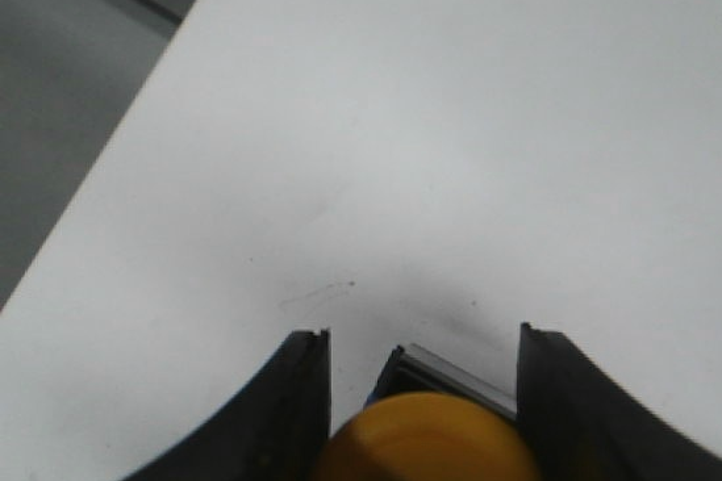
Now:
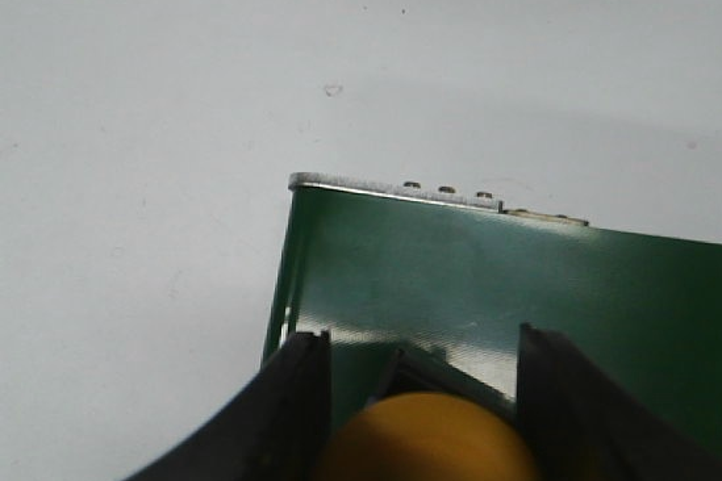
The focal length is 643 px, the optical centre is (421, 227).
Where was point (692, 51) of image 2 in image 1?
out of view
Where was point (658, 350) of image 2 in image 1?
out of view
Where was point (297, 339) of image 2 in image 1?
on the gripper
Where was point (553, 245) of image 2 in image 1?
out of view
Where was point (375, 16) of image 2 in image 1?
out of view
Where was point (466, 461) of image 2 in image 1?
moved
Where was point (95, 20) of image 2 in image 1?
[511, 136]
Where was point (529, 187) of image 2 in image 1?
out of view
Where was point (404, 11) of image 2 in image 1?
out of view
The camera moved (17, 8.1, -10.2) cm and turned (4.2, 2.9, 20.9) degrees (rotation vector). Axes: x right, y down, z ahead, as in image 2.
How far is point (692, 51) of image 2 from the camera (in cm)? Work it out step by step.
Match in image 1: out of view, so can't triangulate
Depth: about 33.2 cm
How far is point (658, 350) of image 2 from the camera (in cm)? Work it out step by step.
Match in image 1: out of view, so can't triangulate
Depth: about 23.2 cm
